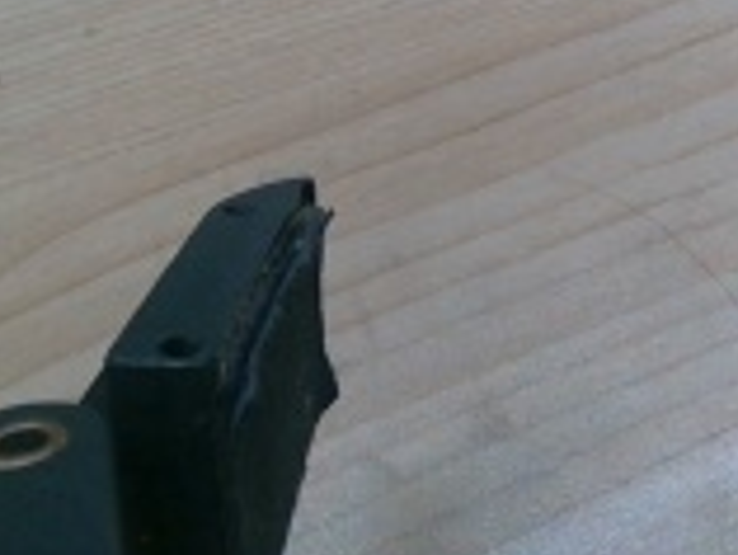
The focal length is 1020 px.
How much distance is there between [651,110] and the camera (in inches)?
6.54

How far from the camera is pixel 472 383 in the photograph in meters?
0.149

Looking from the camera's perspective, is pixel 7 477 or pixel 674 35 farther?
pixel 674 35

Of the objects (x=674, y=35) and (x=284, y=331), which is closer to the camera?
(x=284, y=331)

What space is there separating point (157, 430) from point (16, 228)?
0.113 m

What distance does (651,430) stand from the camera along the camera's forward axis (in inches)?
5.53

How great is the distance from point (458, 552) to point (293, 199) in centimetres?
6.2

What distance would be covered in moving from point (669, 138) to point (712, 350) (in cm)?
3.8

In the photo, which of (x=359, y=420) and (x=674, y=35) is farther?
(x=674, y=35)

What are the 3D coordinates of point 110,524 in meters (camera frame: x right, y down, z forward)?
(-0.015, 0.014, 0.063)

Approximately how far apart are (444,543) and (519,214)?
0.052m

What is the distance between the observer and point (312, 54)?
0.606ft

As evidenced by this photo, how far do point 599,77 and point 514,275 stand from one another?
1.62 inches

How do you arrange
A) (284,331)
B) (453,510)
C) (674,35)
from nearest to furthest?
1. (284,331)
2. (453,510)
3. (674,35)

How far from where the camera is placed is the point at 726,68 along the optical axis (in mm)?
168

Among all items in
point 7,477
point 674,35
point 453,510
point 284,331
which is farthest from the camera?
point 674,35

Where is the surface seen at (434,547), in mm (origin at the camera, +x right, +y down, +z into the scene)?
(9, 36, 138)

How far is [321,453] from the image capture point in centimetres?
14.8

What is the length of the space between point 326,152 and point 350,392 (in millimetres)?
44

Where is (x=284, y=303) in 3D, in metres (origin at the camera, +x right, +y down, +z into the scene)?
(-0.007, 0.002, 0.089)

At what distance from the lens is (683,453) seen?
138 mm

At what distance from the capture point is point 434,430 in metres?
0.146

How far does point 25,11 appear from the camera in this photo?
0.202 m
